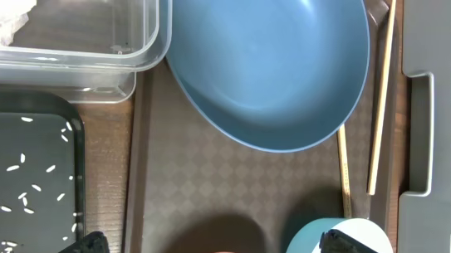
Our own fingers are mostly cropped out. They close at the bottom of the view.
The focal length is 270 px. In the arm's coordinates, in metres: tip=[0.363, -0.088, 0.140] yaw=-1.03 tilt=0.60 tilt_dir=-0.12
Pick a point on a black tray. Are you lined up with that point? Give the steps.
Black tray: at (36, 231)
Going straight down, the gripper lands at: (145, 190)
Offset right in the picture ~ -0.080 m
Offset up in the picture ~ -0.028 m
Picture right, in the arm's axes = (cos(yaw), sin(yaw)) = (cos(-1.03), sin(-1.03)) = (0.515, -0.857)
Picture up, in the arm's axes = (-sin(yaw), cos(yaw)) = (0.857, 0.515)
Move = offset right * picture right + offset up * picture up = -0.080 * (0.515, -0.857) + (-0.028) * (0.857, 0.515) = (-0.065, 0.054) m
New position = tip + move = (0.363, -0.088) + (-0.065, 0.054) = (0.298, -0.034) m
Distance to move = sqrt((-0.065)**2 + 0.054**2) = 0.085 m
Lined up (within 0.02 m)? 0.085 >= 0.02, so no
